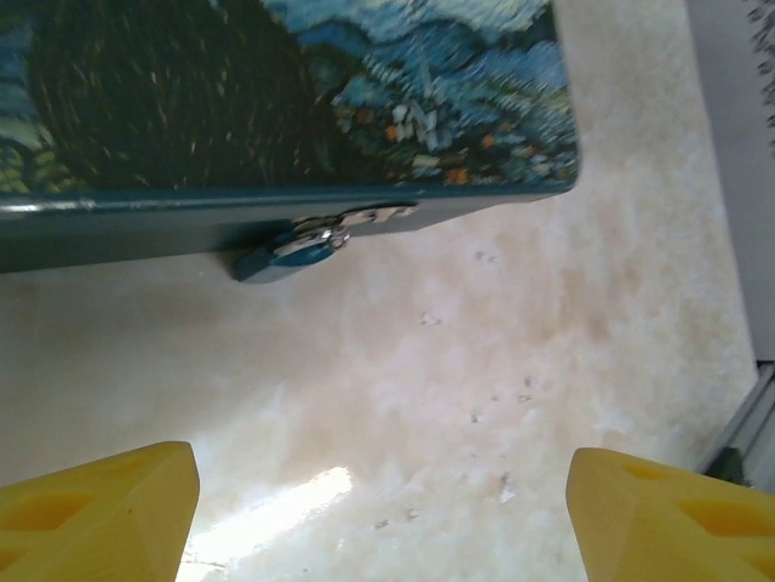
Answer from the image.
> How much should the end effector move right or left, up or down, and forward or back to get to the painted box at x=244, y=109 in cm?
Left by 2.5 centimeters; up by 6.4 centimeters; forward by 2.1 centimeters
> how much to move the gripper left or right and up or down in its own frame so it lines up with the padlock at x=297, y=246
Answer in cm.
Left by 2.4 centimeters; up by 2.6 centimeters
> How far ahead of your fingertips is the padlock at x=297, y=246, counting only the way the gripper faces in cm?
Approx. 5.6 centimeters
